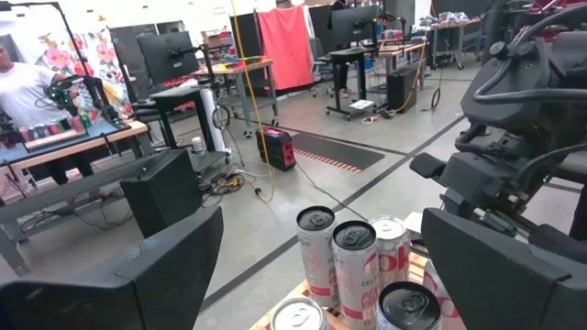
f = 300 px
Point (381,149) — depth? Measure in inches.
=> 131.1in
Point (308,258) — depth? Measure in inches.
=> 16.4in
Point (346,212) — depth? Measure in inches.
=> 94.5in
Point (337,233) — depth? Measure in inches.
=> 15.0in
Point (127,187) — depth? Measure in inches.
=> 84.7in
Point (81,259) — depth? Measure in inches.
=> 89.9in
